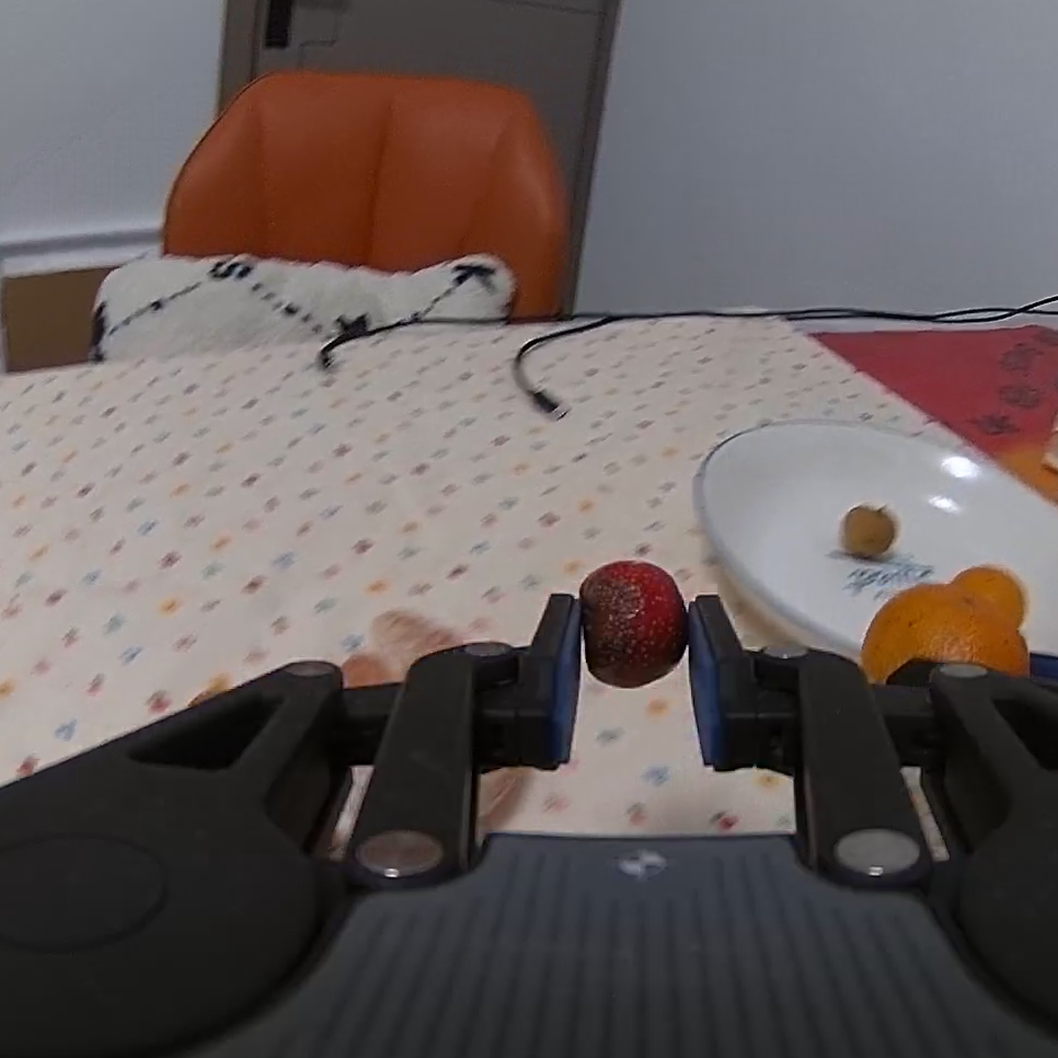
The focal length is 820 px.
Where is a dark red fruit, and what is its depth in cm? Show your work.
Pixel: (632, 607)
Opposite edges: (629, 561), (639, 686)
Size in the image = sqrt((639 - 629)**2 + (686 - 561)**2) = 125 px
Physical size ~ 2.5 cm
Distance = focal length * physical size / size in the image = 820 * 2.5 / 125 = 16.4 cm
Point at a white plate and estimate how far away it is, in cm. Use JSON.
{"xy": [778, 487], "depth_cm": 41.3}
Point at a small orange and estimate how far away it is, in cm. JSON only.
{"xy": [930, 621], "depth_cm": 17.8}
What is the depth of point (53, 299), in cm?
127.9
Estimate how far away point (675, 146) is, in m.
1.627
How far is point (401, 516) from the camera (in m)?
0.370
